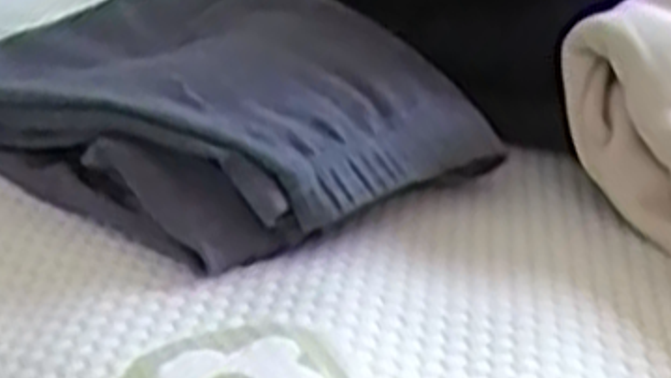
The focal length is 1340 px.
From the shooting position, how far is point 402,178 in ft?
2.215

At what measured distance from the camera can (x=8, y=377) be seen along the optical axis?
57.2 cm

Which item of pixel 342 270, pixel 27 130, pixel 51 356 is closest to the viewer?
pixel 51 356

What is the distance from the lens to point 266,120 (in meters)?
0.652

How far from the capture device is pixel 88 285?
0.623 m

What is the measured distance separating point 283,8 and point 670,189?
23.3cm

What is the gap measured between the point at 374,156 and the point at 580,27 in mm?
130

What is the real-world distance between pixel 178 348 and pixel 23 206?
16.3 cm

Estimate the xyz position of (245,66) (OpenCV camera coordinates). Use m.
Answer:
(-0.046, -0.063, 0.690)

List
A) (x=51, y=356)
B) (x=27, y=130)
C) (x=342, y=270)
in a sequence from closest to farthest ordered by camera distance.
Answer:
(x=51, y=356) < (x=342, y=270) < (x=27, y=130)

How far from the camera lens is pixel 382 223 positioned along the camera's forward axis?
2.250ft

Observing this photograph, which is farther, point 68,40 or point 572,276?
point 68,40

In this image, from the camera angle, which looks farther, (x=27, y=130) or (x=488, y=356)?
(x=27, y=130)

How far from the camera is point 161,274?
63.0 centimetres

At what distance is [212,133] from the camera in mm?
627

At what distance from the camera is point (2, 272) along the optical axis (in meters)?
0.640

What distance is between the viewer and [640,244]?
70.2cm

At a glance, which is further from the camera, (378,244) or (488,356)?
(378,244)

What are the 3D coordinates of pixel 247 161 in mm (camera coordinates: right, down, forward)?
(-41, -13, 629)

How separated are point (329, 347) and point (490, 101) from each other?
0.757 ft

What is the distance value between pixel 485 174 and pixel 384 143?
0.263ft

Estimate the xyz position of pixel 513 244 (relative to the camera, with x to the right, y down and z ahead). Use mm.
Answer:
(90, 28, 688)

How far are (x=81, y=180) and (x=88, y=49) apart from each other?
0.309 ft
